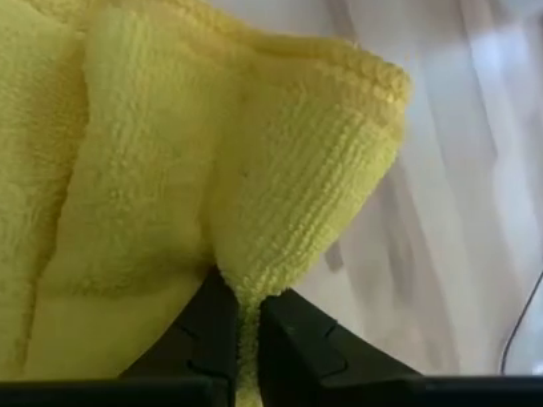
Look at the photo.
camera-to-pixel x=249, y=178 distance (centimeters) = 8.9
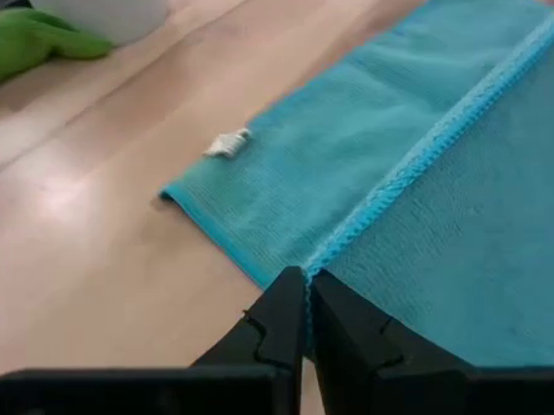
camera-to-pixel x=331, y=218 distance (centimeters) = 19.8
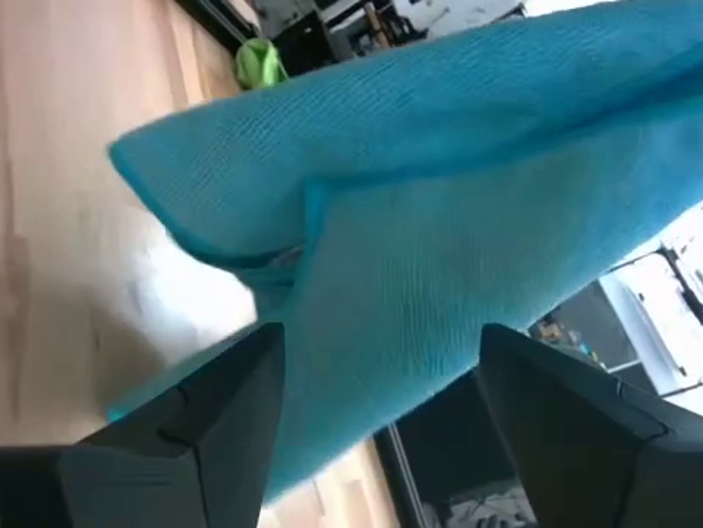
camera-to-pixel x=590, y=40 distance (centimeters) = 12.9
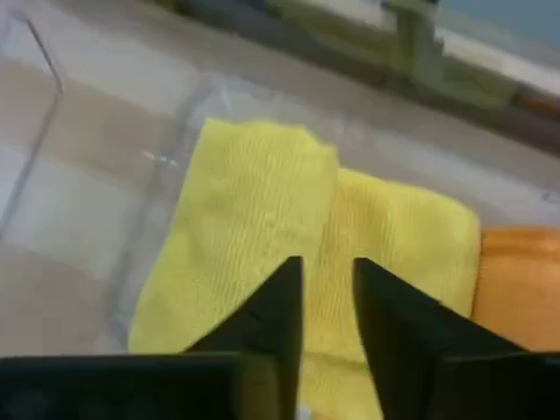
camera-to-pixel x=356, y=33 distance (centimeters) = 18.0
